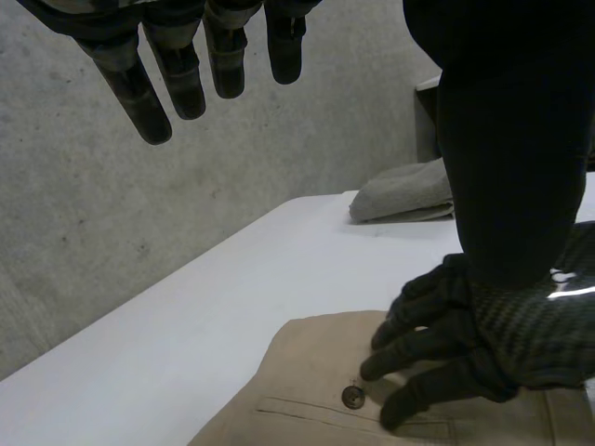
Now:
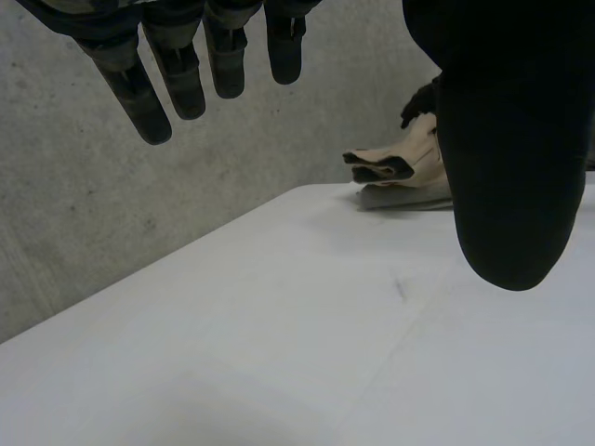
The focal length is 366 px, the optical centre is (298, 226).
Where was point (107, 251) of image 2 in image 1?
[101, 279]
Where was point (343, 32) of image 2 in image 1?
[326, 42]
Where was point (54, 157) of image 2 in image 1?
[42, 189]
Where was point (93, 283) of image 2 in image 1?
[89, 313]
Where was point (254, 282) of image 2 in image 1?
[252, 305]
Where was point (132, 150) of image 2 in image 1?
[121, 176]
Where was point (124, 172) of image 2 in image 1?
[114, 198]
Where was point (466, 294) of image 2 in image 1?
hidden
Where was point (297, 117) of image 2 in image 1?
[285, 130]
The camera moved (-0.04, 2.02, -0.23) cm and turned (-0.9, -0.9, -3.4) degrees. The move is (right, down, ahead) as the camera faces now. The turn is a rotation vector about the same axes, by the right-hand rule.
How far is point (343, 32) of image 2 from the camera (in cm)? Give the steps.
In image 1: (326, 42)
Lens distortion: small
Without the rotation = (326, 42) rotated by (0.9, 0.9, 3.4) degrees = (343, 37)
Disparity in y = 37 - 32 = 5 px, too small to triangulate
Depth: about 114.0 cm
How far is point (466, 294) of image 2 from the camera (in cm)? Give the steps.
In image 1: hidden, so can't triangulate
Depth: about 37.4 cm
